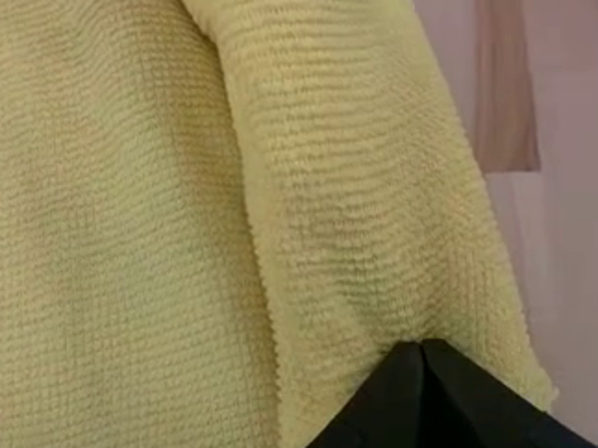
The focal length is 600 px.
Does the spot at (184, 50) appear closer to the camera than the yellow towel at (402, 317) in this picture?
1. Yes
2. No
2
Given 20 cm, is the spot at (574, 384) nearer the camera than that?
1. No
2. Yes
2
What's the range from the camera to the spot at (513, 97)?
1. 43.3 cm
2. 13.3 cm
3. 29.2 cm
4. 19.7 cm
2
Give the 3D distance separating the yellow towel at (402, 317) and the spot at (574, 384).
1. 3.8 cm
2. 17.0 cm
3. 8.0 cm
1
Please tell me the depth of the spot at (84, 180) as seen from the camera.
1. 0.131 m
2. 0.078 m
1
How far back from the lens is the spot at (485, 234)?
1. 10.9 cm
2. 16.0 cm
1
